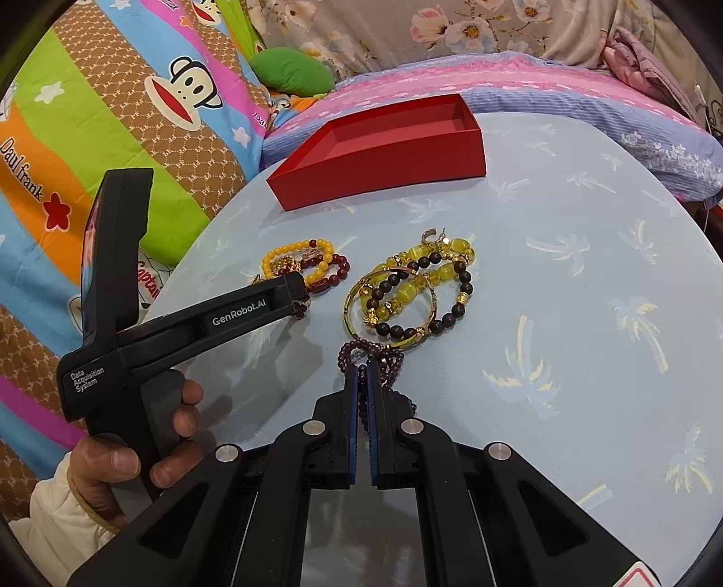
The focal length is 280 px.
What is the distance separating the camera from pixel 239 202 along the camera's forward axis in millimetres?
436

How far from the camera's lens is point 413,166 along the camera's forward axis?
0.248m

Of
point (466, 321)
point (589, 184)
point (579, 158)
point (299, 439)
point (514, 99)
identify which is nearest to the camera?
point (299, 439)

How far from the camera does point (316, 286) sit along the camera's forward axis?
0.680ft

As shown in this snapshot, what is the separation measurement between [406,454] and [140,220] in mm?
145

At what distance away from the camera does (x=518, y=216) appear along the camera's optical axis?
0.192 meters

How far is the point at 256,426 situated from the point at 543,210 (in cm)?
26.5

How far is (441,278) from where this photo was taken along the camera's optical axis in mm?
178

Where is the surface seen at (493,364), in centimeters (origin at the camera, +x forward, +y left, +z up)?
(13.2, -6.8, -3.1)

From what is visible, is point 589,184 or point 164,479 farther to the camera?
point 589,184

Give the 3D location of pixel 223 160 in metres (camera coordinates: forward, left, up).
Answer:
(0.452, 0.277, 0.283)

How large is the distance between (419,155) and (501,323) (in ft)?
0.589

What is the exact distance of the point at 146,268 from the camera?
14.20 inches

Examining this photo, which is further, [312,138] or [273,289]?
[312,138]

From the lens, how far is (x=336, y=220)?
10.62 inches

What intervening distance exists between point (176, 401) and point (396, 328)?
0.132 metres

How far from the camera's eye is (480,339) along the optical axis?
0.144 m
